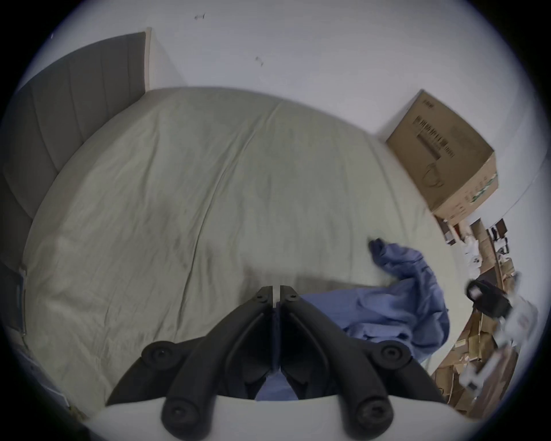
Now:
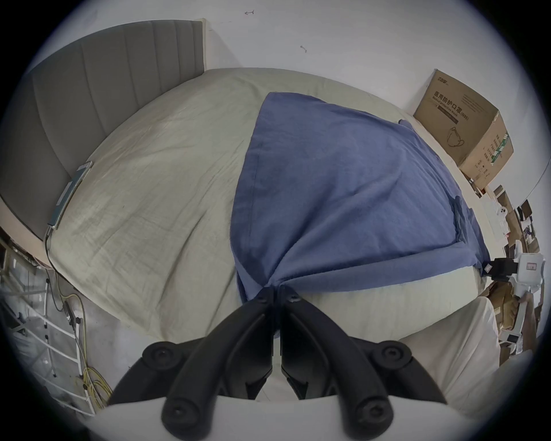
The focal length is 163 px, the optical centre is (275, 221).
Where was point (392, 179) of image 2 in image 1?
hidden
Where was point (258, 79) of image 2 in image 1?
[179, 118]
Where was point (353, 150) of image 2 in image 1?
hidden
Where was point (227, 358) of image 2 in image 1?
on the gripper
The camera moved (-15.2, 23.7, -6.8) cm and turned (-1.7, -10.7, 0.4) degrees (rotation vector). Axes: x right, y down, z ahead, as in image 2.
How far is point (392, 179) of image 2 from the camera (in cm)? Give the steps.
Same point in image 1: hidden, so can't triangulate
Depth ≈ 22.9 cm
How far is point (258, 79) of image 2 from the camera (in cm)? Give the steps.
Same point in image 1: (179, 118)
Lens distortion: too large to triangulate
Depth ≈ 47.8 cm
